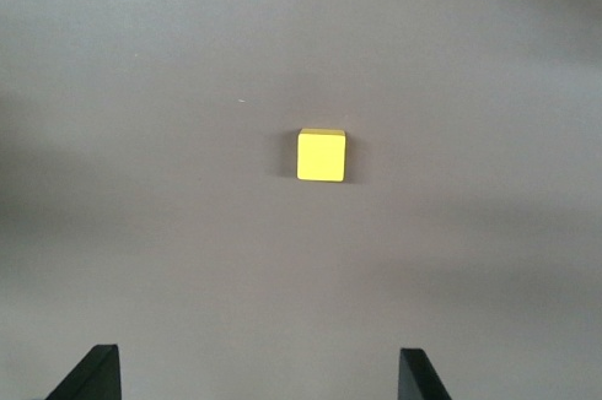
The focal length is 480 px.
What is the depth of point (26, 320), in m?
0.649
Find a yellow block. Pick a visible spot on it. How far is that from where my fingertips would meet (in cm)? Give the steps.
Where the fingertips would meet: at (264, 360), depth ≈ 16.4 cm
Yellow block: at (321, 147), depth ≈ 51.4 cm
Forward = object depth − fingertip depth = 51.4 − 16.4 = 35.0 cm
Right of the fingertips ≈ 3.9 cm
Down from the fingertips ≈ -10.2 cm
Distance = √(forward² + right² + down²) = √(35.0² + 3.9² + (-10.2)²) = 36.7 cm
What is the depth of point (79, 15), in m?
0.539
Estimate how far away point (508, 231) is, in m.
0.562
